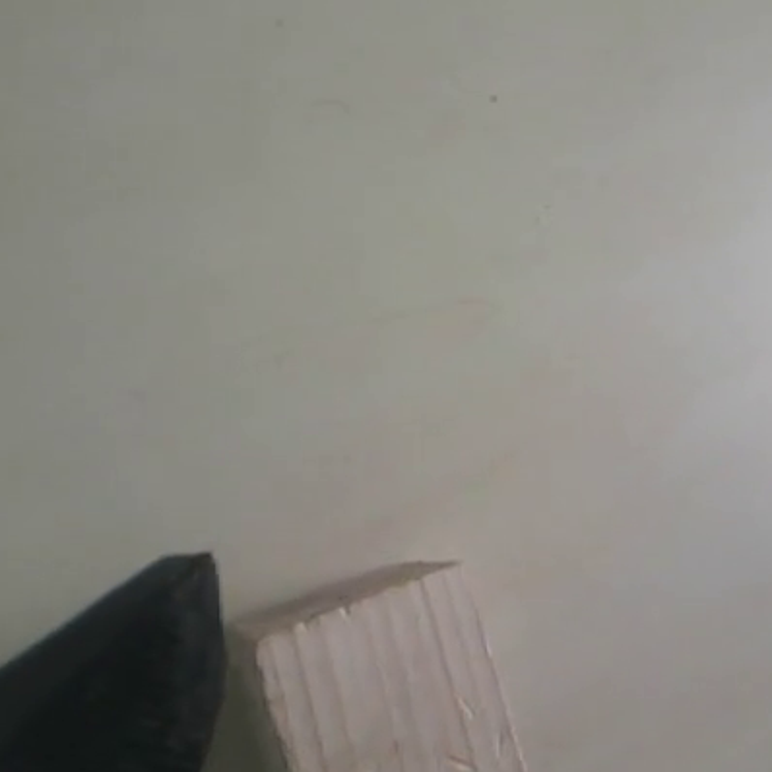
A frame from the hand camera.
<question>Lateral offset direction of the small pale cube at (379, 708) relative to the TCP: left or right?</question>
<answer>left</answer>
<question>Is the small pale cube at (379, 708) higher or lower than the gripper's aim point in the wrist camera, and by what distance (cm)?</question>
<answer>down by 6.3 centimetres</answer>
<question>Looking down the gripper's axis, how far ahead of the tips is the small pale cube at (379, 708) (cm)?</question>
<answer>6.2 centimetres</answer>
